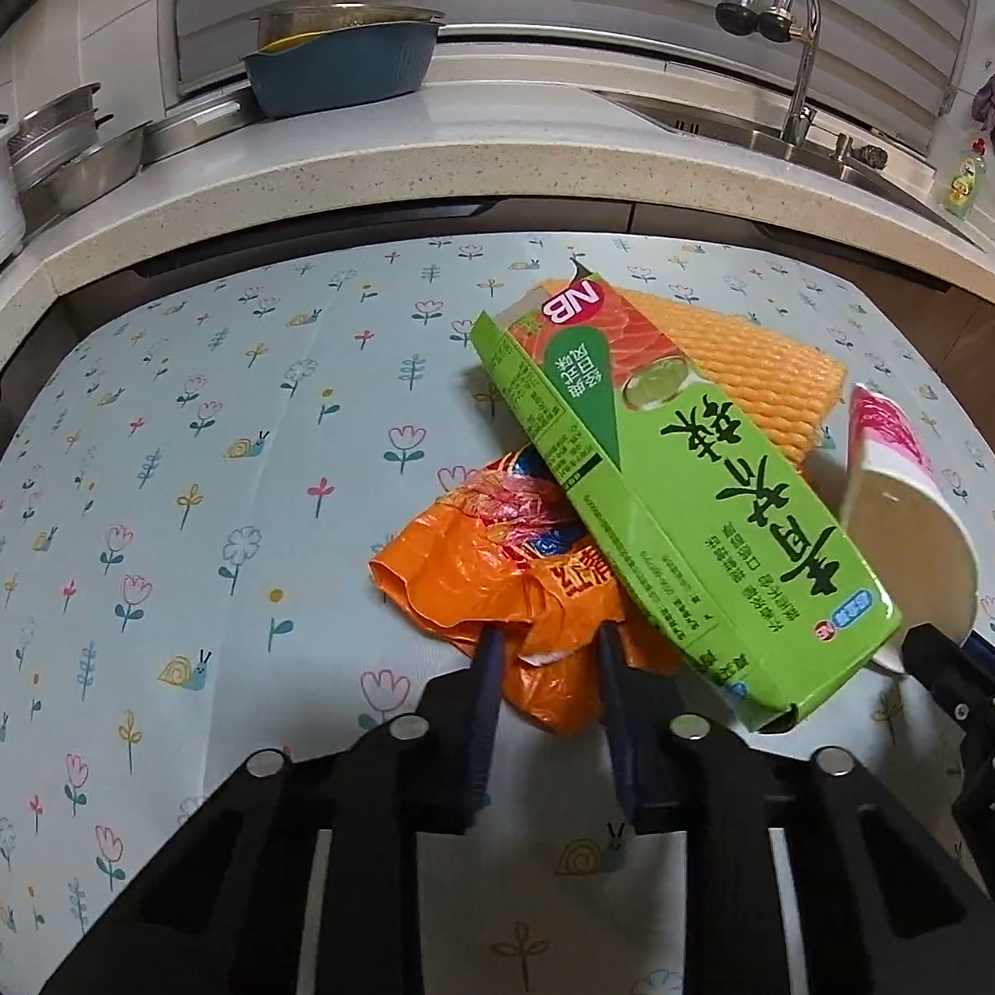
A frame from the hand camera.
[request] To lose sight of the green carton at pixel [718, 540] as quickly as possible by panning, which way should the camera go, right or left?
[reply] left
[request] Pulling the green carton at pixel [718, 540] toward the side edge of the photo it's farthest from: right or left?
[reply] left
